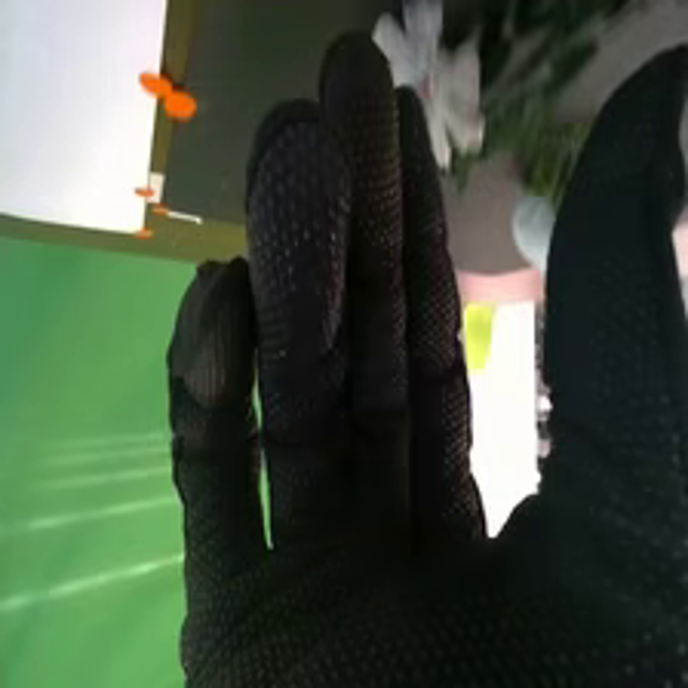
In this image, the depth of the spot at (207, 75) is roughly 15.0 cm.
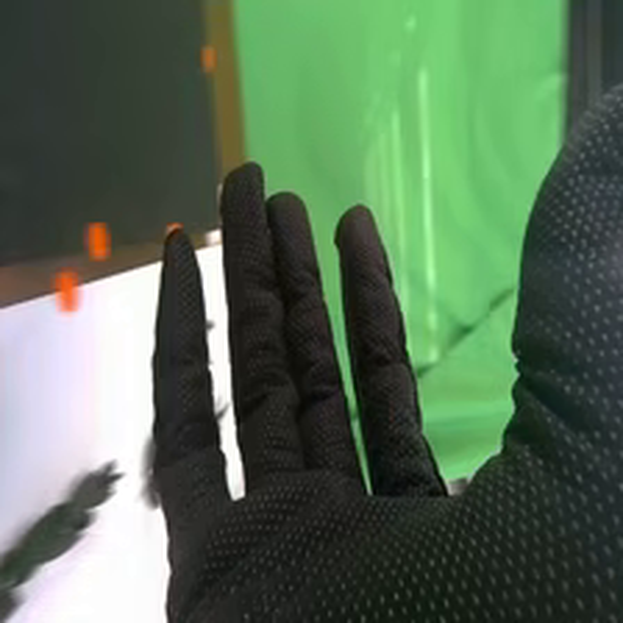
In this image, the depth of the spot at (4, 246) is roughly 13.6 cm.
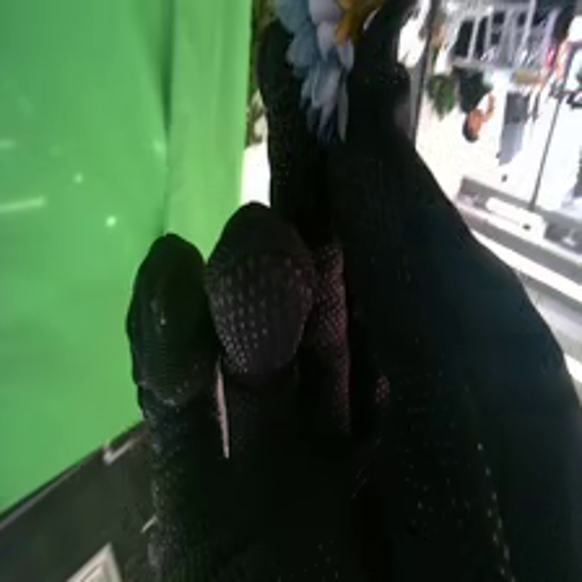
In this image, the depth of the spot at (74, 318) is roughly 100.4 cm.
